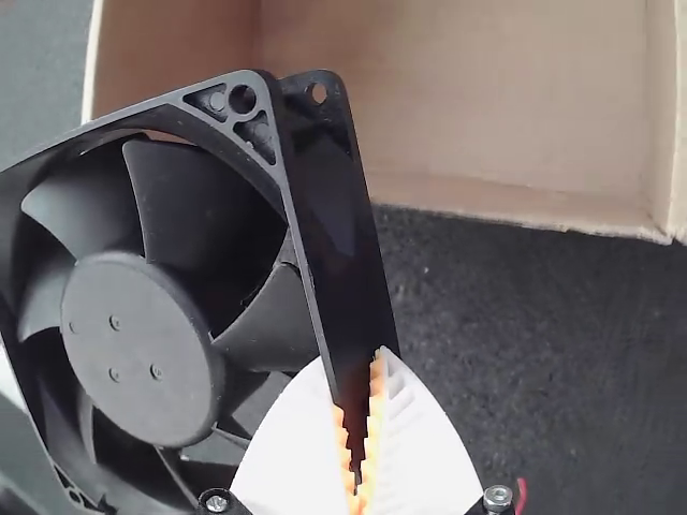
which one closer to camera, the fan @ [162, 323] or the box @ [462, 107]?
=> fan
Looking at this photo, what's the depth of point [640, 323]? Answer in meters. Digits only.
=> 0.187
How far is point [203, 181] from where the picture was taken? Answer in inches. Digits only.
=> 5.3
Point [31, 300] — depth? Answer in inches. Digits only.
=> 6.6
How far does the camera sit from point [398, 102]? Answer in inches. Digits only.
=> 8.3
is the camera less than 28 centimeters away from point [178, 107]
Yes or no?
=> yes
